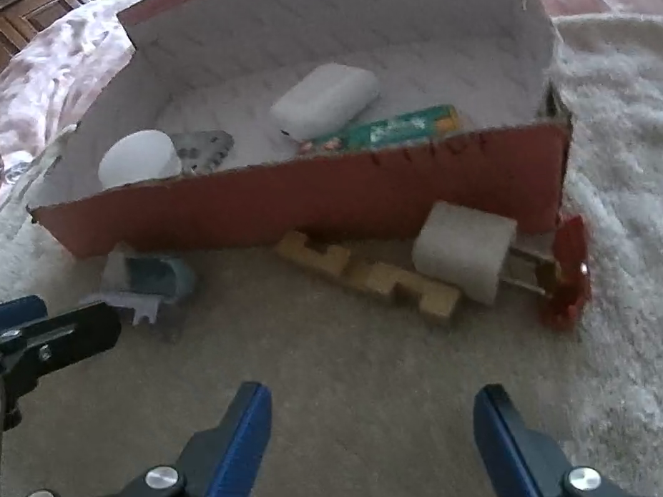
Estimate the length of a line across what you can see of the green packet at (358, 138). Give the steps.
True span ≈ 7.6 cm
Endpoints: (299, 153), (459, 115)
Span in the image = √((459 − 299)² + (153 − 115)²) = 164 px
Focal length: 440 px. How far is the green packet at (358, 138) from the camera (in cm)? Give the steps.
Distance = focal length × true span ÷ span in the image = 440 × 7.6 ÷ 164 = 20.4 cm
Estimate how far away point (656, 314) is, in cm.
12.7
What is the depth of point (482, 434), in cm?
10.4
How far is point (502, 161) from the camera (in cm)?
13.2
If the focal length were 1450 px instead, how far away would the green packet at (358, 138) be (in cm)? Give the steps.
Distance = focal length × true span ÷ span in the image = 1450 × 7.6 ÷ 164 = 67.2 cm
